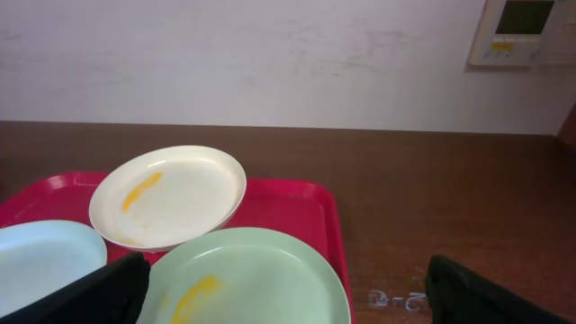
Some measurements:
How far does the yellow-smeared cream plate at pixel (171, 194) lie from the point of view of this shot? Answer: 39.1 cm
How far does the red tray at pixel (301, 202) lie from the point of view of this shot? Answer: 39.8 cm
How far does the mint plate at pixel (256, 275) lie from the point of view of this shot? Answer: 28.7 cm
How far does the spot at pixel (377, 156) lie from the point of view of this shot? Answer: 52.3 cm
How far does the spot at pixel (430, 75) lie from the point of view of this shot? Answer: 57.2 cm
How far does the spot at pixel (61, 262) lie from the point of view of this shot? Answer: 30.0 cm
